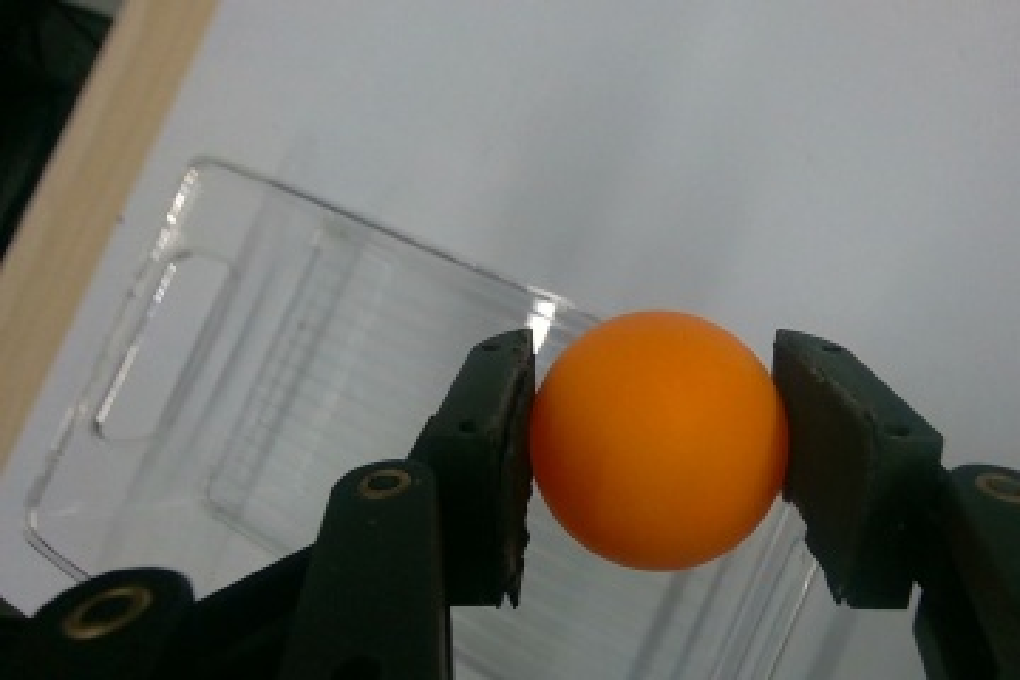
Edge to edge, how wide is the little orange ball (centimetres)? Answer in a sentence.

That'd be about 3.3 cm.

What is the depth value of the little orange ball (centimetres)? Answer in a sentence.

It's roughly 7.3 cm from the lens.

